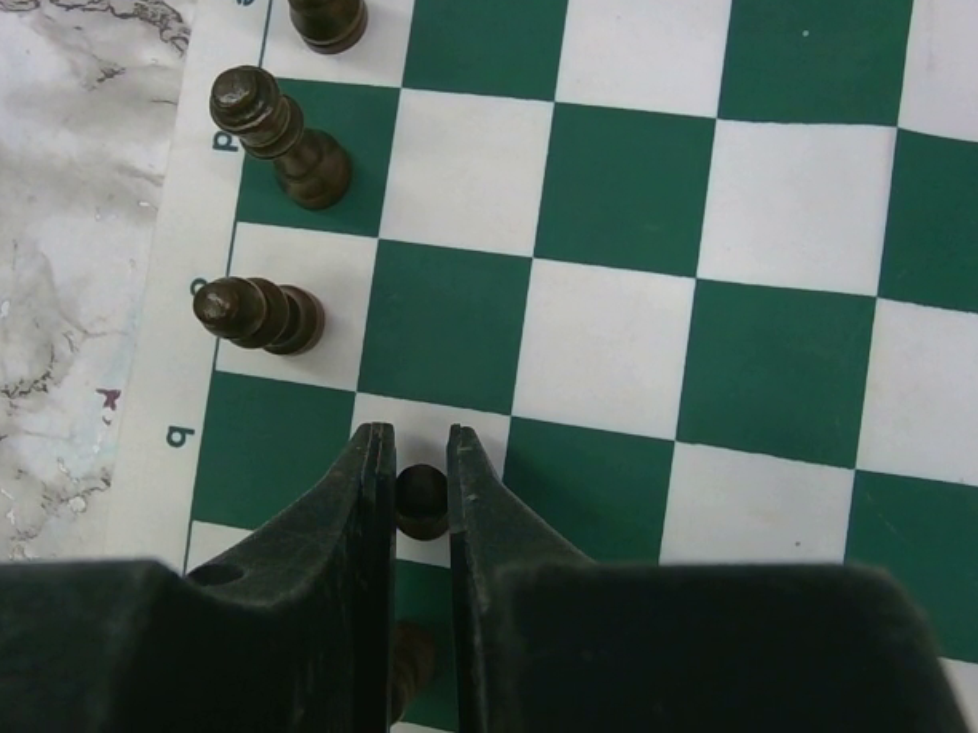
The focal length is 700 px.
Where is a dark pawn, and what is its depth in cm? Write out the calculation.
Location: (253, 110)
Edges: (259, 157), (303, 113)
Apparent size = √((303 - 259)² + (157 - 113)²) = 62 px
Real size ≈ 1.2 cm
Depth = focal length · real size / apparent size = 700 · 1.2 / 62 = 13.5 cm
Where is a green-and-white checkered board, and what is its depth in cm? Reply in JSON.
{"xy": [715, 249], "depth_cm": 15.6}
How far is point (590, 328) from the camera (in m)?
0.159
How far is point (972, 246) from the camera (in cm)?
14.9
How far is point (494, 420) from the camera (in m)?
0.161
